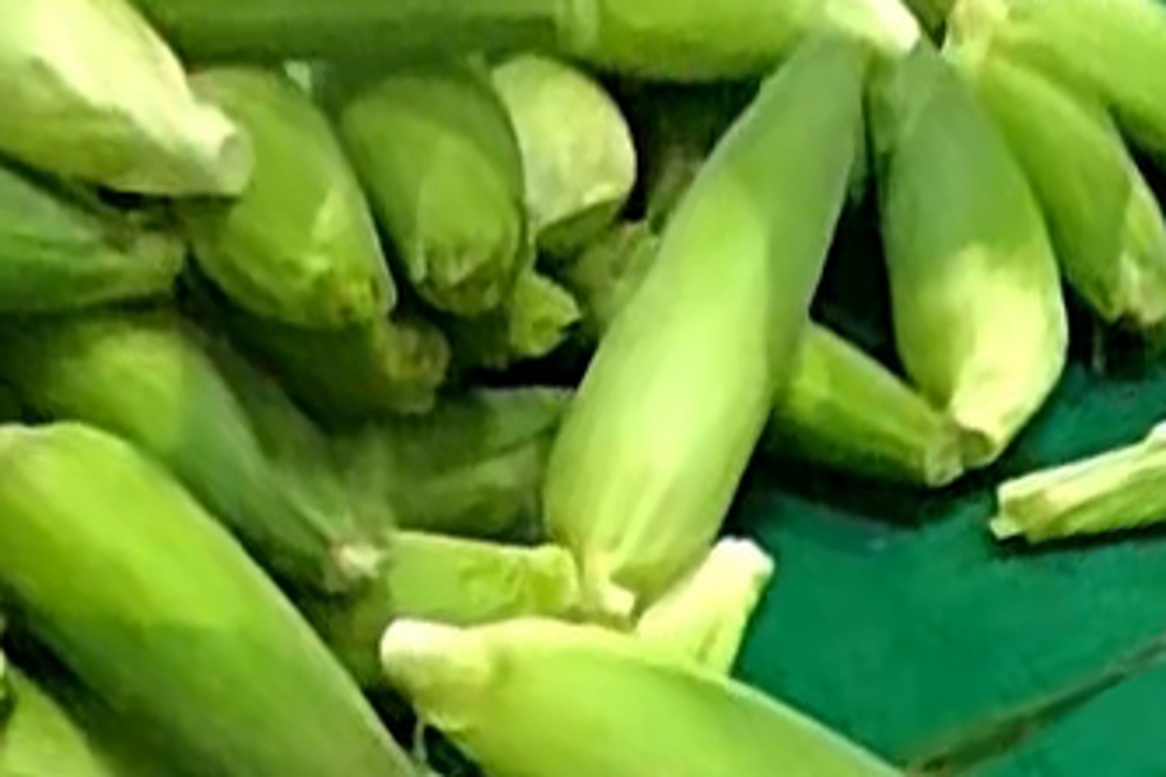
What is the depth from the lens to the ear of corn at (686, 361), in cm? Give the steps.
Edges: (842, 34), (591, 609)
Physical size across the view ≈ 22.4 cm
Size in pixels = √((842 - 591)² + (609 - 34)²) = 627 px
Focal length ≈ 2400 px
Depth = focal length × physical size / size in pixels = 2400 × 22.4 / 627 = 85.7 cm
